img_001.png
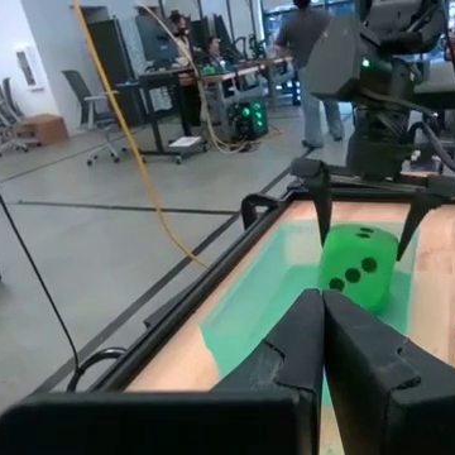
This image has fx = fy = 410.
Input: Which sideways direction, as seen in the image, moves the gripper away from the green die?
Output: Left.
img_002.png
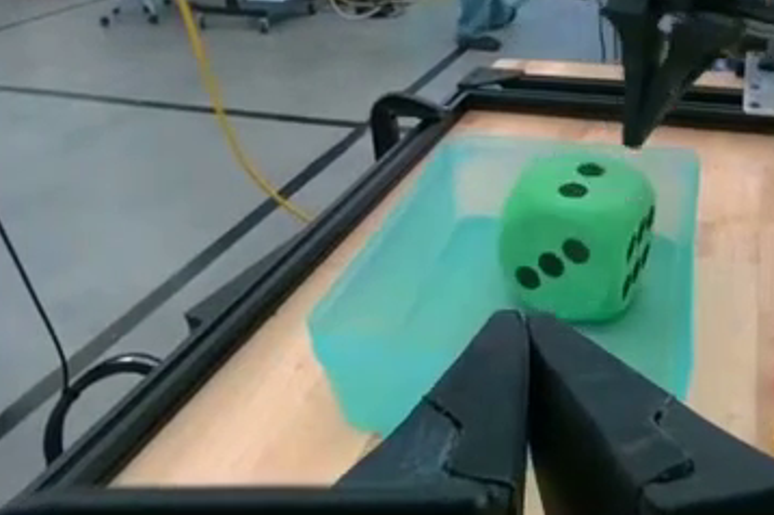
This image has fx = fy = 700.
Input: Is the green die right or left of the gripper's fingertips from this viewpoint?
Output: Right.
